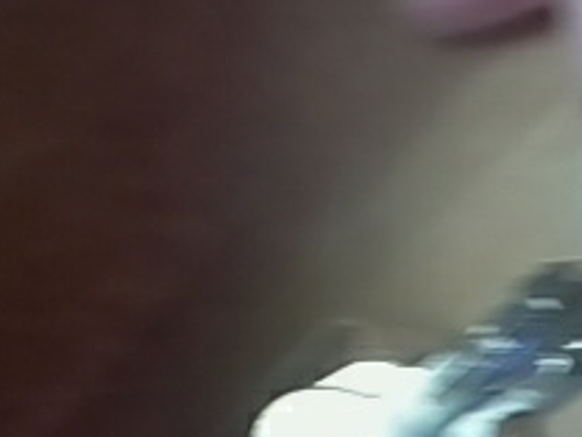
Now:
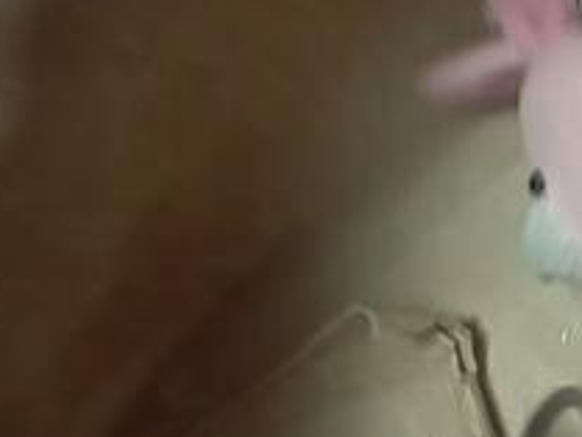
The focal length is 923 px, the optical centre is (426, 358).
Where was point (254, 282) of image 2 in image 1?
[178, 317]
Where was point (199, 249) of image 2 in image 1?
[91, 269]
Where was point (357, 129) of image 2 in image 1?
[313, 79]
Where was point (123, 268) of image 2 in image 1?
out of view
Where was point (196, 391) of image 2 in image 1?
out of view
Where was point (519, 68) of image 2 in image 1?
out of view
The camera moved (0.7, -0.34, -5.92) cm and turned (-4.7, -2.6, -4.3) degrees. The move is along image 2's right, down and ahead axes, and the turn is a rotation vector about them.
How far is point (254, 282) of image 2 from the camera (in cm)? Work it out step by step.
Same point in image 1: (178, 317)
Lens distortion: small
Corrected for the turn = (178, 317) rotated by (4.7, 2.6, 4.3) degrees = (227, 225)
Parallax in y = 225 - 282 = -57 px
Pixels from centre = 225 - 358 = -133 px
Depth = (focal length * move down - pixels from centre * move ahead) / parallax = (923 * (-0.34) - (-133) * (-5.92)) / (-57) = (-313.82 - 787.36) / (-57) = -1101.18 / (-57) = 19.3 cm
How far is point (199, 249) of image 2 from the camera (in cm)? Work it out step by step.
Same point in image 1: (91, 269)
Lens distortion: small
Corrected for the turn = (91, 269) rotated by (4.7, 2.6, 4.3) degrees = (144, 170)
Parallax in y = 170 - 249 = -79 px
Pixels from centre = 170 - 358 = -188 px
Depth = (focal length * move down - pixels from centre * move ahead) / parallax = (923 * (-0.34) - (-188) * (-5.92)) / (-79) = (-313.82 - 1112.96) / (-79) = -1426.78 / (-79) = 18.1 cm
